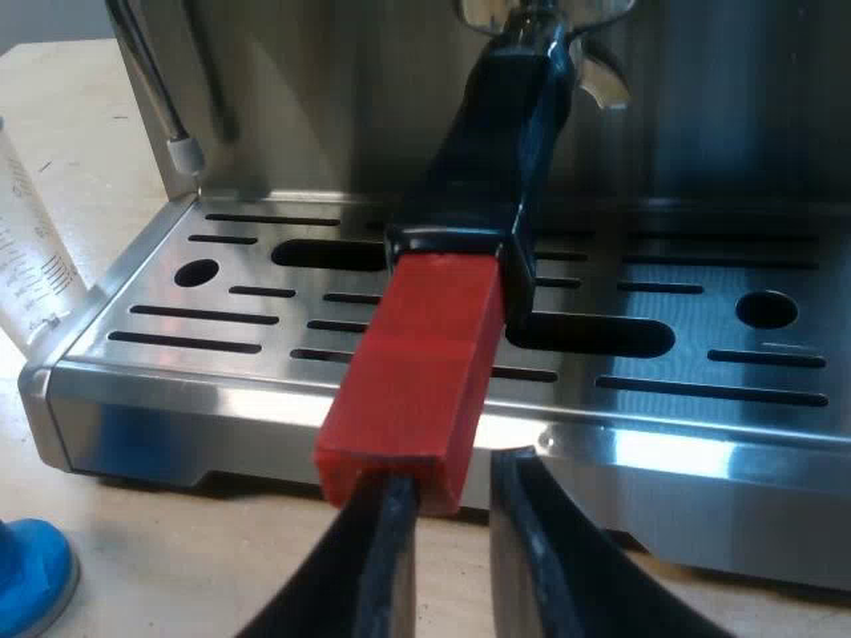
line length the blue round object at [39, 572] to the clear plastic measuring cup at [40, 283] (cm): 14.4
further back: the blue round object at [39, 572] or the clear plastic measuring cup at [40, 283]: clear plastic measuring cup
